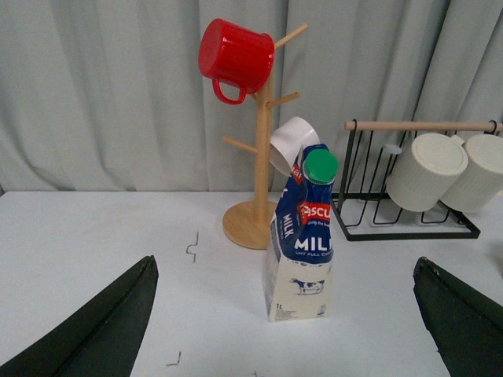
The horizontal offset in the image from the tool tip to the milk at (302, 244) is 4cm to the right.
In the pointing direction, the distance still to close between the jaws and the milk at (302, 244) is 16cm.
